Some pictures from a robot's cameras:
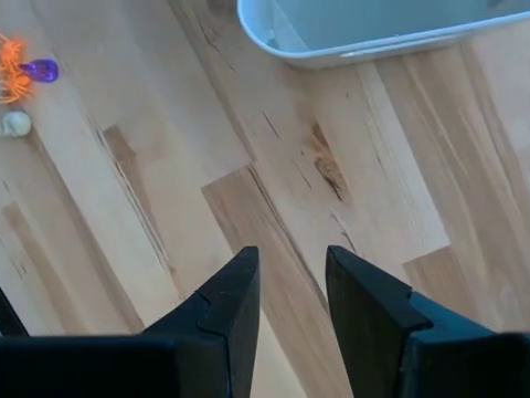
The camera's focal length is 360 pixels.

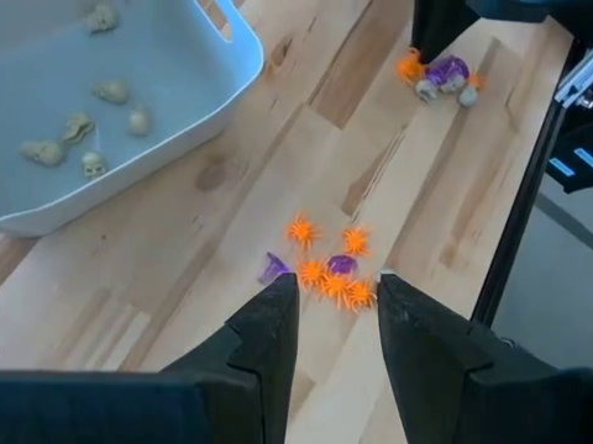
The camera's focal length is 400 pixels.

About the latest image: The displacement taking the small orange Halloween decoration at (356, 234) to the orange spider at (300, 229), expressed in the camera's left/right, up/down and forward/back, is 46 millimetres to the left, 4 millimetres up and 15 millimetres back.
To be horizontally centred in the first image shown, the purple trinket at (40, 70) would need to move right.
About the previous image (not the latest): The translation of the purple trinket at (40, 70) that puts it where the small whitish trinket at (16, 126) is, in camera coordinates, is 16 millimetres to the left, 38 millimetres down and 1 millimetre back.
